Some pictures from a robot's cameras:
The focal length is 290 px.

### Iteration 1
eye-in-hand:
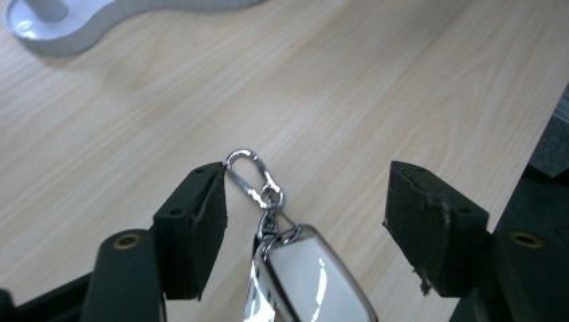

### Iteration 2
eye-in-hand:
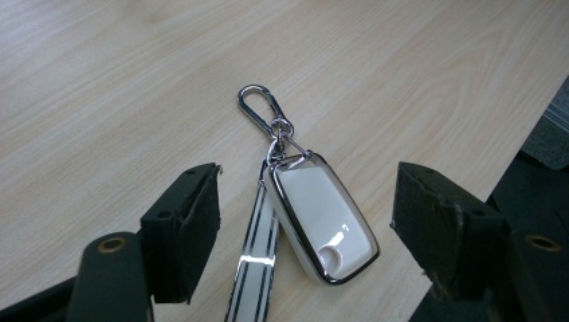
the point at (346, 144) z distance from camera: 18 centimeters
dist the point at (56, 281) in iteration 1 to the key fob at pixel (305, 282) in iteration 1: 13 centimeters
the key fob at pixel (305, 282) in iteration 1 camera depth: 15 centimeters
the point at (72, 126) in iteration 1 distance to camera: 19 centimeters
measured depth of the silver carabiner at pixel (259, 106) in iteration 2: 19 centimeters
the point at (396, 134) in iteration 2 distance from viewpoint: 19 centimeters
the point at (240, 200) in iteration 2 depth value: 16 centimeters
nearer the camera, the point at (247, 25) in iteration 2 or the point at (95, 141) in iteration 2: the point at (95, 141) in iteration 2
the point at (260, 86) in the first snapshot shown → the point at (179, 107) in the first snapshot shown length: 6 centimeters
